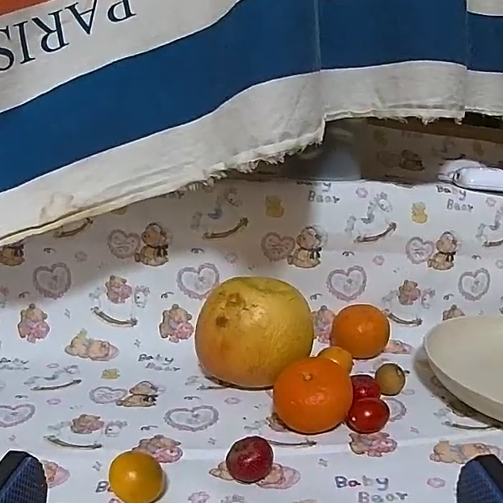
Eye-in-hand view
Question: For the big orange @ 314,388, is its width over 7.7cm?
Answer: no

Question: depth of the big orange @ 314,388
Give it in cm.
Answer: 29.5cm

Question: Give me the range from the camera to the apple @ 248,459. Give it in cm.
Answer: 25.2cm

